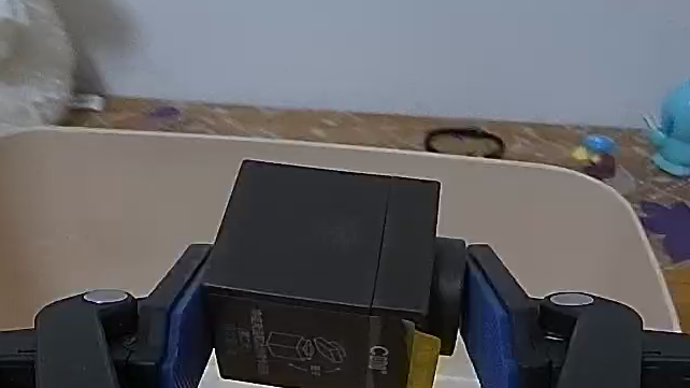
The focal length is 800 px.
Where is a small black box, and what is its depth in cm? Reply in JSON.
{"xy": [326, 282], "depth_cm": 12.2}
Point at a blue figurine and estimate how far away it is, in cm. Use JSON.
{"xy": [685, 127], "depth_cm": 54.2}
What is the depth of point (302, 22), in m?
0.64
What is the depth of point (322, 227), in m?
0.13
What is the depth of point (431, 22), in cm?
62.8
